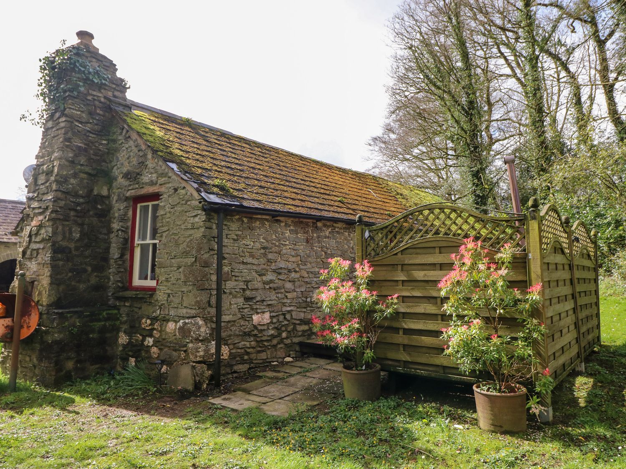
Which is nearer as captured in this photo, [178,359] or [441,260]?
[441,260]

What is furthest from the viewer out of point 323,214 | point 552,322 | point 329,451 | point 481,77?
point 481,77

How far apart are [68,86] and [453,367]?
28.1 feet

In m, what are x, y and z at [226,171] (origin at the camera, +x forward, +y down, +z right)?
(8.11, -1.34, -1.83)

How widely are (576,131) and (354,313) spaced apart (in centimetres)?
1271

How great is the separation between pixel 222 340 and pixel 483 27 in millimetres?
16487

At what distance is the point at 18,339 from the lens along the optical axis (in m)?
6.66

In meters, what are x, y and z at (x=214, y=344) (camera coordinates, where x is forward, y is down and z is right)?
(6.48, 1.86, -1.67)

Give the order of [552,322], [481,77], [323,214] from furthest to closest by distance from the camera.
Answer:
[481,77] → [323,214] → [552,322]

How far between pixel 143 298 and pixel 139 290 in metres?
0.35

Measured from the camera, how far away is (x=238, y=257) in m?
7.07

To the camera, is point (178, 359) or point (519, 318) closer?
point (519, 318)

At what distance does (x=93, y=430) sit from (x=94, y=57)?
7330 mm

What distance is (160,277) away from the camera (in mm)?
7074

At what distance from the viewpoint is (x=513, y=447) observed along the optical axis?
389cm

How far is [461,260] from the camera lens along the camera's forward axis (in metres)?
5.08

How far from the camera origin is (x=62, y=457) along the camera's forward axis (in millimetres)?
4031

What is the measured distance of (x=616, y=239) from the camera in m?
13.5

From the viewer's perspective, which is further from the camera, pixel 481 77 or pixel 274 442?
pixel 481 77

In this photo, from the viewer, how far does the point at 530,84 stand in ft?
49.5

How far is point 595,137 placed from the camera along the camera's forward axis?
42.9ft

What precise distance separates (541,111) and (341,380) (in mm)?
14138

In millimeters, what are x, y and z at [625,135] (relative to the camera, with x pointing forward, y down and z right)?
(13094, -3387, 10651)
